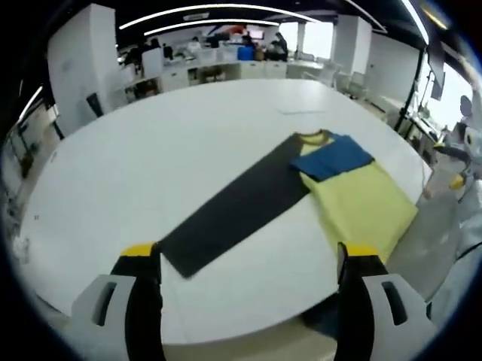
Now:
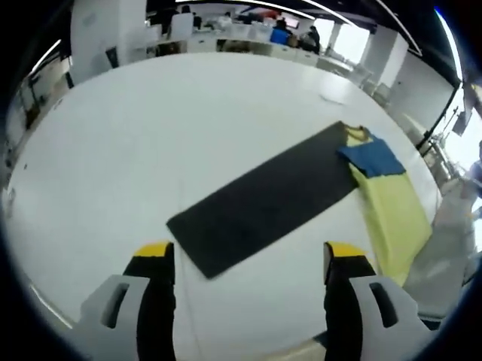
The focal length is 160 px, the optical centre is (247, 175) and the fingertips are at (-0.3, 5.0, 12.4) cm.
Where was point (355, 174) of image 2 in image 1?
[305, 181]
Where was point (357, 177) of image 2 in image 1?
[307, 184]
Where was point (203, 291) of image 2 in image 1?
[184, 289]
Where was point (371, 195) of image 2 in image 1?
[322, 198]
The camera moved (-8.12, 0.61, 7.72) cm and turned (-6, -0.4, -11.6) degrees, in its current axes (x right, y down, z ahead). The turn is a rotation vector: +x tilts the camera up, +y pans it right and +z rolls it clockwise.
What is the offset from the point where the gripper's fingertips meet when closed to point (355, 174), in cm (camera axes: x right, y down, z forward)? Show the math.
Same point in image 1: (305, 181)
Lens distortion: too large to triangulate
Depth ≈ 26.3 cm
Right of the camera ≈ 21.3 cm
Down from the camera ≈ -0.4 cm
Offset = (right, down, depth) − fingertips = (21.3, -0.4, 26.3) − (-0.3, 5.0, 12.4) = (21.6, -5.4, 13.9) cm
Is that point where the fingertips would close? no
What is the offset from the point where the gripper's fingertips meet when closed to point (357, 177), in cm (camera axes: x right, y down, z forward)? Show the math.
Same point in image 1: (307, 184)
Lens distortion: too large to triangulate
Depth ≈ 25.9 cm
Right of the camera ≈ 21.4 cm
Down from the camera ≈ 0.4 cm
Offset = (right, down, depth) − fingertips = (21.4, 0.4, 25.9) − (-0.3, 5.0, 12.4) = (21.7, -4.6, 13.5) cm
Is that point where the fingertips would close? no
